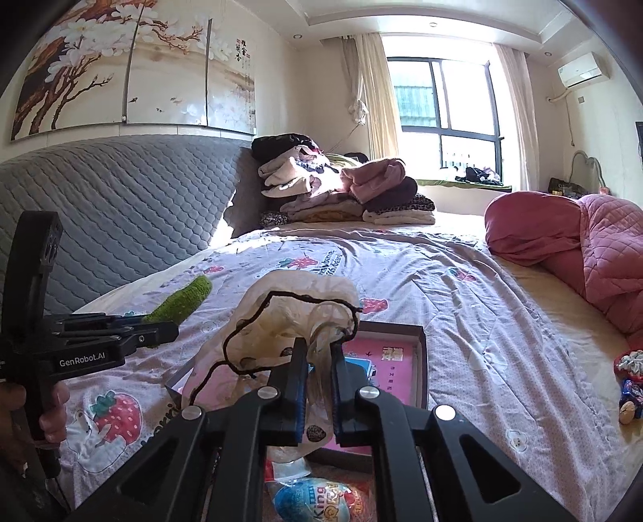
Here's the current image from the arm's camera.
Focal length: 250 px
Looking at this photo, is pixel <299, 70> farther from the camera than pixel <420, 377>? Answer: yes
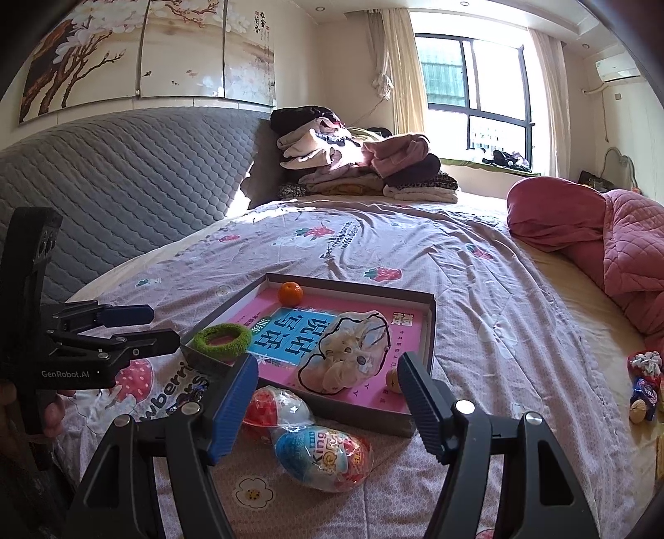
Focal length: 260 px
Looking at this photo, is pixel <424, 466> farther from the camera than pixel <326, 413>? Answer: no
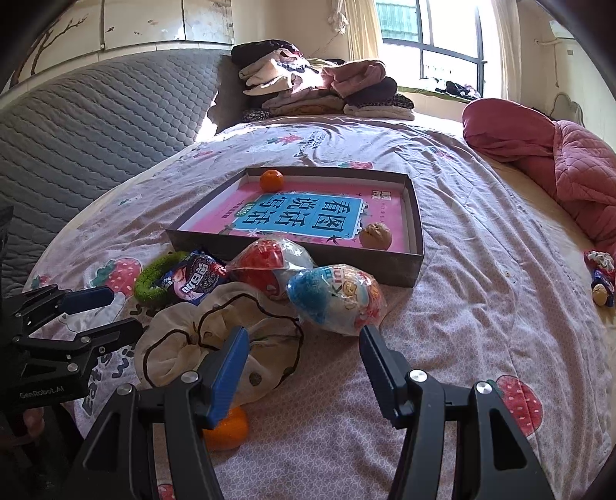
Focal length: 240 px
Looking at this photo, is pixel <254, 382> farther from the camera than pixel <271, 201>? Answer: no
